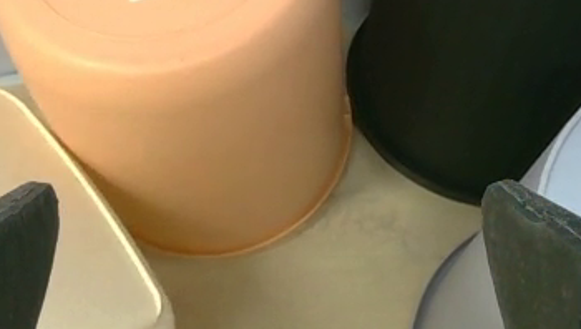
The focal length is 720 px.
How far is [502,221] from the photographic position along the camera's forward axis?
0.140 metres

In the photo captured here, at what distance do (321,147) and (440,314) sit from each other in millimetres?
147

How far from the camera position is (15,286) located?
4.92 inches

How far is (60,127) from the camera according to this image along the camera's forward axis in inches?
16.29

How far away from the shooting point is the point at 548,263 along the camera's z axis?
0.388 feet

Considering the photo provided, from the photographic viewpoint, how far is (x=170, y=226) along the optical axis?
51.8cm

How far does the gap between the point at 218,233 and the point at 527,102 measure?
0.239 metres

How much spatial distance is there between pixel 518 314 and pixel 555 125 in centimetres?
40.1

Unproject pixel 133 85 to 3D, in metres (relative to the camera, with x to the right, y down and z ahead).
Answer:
(-0.082, -0.041, 0.370)

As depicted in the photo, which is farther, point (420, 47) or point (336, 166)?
point (336, 166)

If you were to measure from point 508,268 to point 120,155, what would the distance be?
1.023 feet

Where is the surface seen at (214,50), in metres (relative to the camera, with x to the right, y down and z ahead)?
(-0.040, -0.060, 0.374)

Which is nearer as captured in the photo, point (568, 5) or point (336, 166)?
point (568, 5)

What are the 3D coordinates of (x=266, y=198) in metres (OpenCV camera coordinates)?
(-0.018, 0.024, 0.524)

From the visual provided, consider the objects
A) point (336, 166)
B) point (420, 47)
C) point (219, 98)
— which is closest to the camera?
point (219, 98)

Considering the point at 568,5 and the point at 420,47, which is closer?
the point at 568,5

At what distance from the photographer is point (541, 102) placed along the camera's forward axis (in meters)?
0.481

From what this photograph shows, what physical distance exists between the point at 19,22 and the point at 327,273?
1.000 feet

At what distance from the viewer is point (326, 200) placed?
596 millimetres

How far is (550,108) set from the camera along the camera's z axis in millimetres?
485

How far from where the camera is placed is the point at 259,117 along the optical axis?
16.94 inches

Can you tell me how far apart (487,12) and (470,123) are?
100 millimetres

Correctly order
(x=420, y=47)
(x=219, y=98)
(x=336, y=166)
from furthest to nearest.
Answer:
1. (x=336, y=166)
2. (x=420, y=47)
3. (x=219, y=98)
